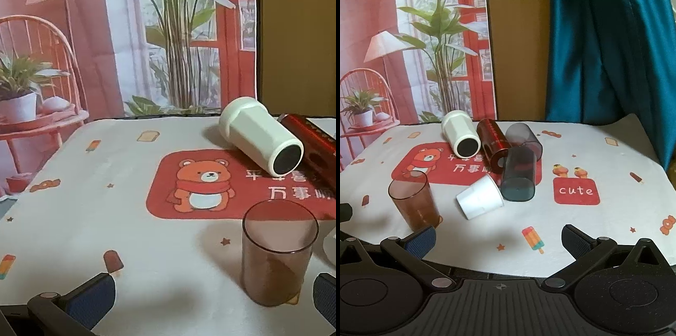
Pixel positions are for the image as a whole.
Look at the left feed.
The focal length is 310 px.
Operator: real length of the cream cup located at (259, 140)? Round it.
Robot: 15 centimeters
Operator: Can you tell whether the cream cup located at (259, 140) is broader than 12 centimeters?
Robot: Nope
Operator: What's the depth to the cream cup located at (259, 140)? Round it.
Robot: 45 centimeters
